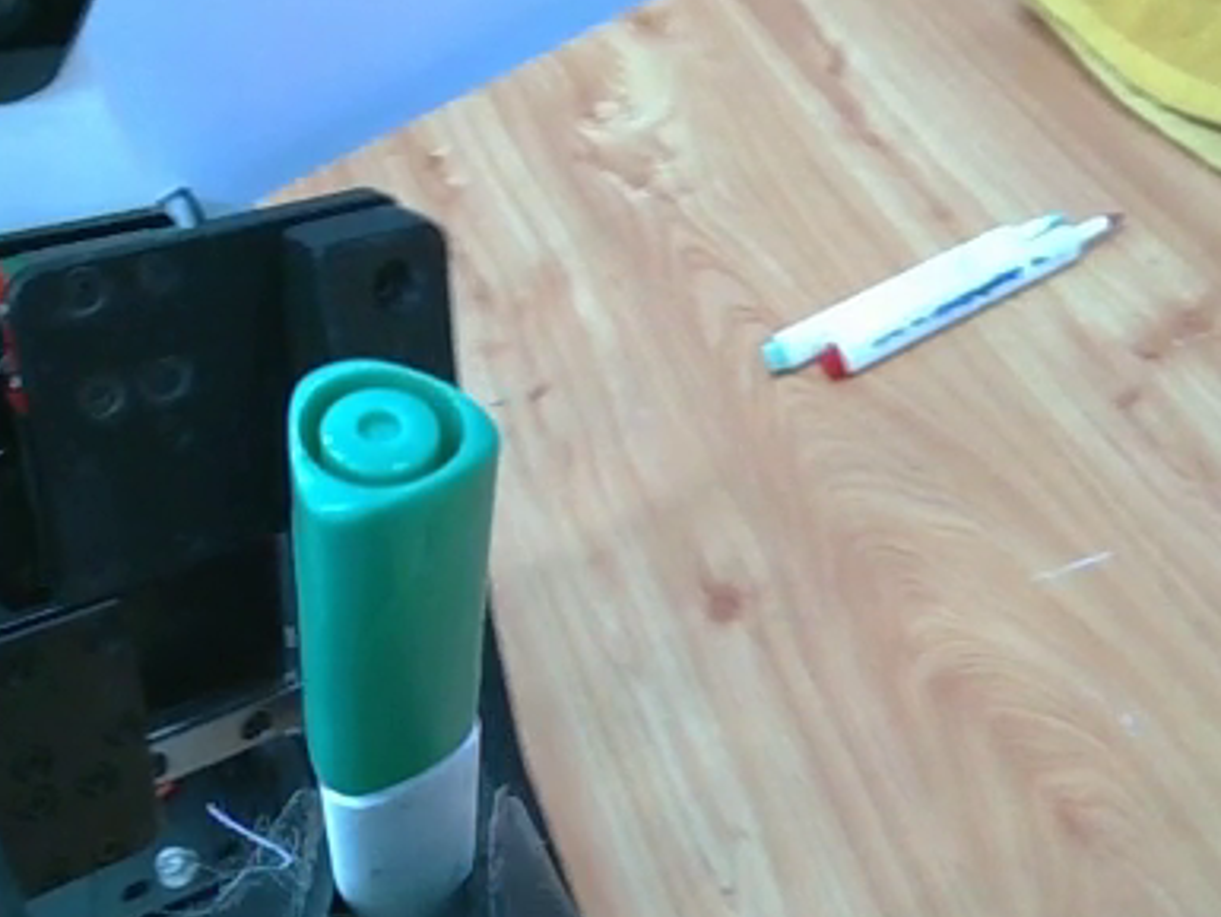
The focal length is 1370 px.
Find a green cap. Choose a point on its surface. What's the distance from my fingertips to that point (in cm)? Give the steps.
Where the fingertips would meet: pixel (417, 832), depth ≈ 14.9 cm
Green cap: pixel (398, 445), depth ≈ 7.3 cm
Ahead = object depth - fingertip depth = 7.3 - 14.9 = -7.6 cm
Right of the fingertips ≈ 0.2 cm
Down from the fingertips ≈ -3.1 cm
Total distance = √(ahead² + right² + down²) = √((-7.6)² + 0.2² + (-3.1)²) = 8.2 cm
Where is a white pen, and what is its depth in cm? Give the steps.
Location: (918, 312)
Edge pixels: (818, 363), (1110, 217)
Size in pixels = √((1110 - 818)² + (363 - 217)²) = 326 px
True size ≈ 10.9 cm
Distance from the camera = focal length × true size / size in pixels = 1370 × 10.9 / 326 = 45.8 cm
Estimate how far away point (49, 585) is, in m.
0.195
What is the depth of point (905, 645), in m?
0.409
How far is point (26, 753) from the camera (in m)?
0.201
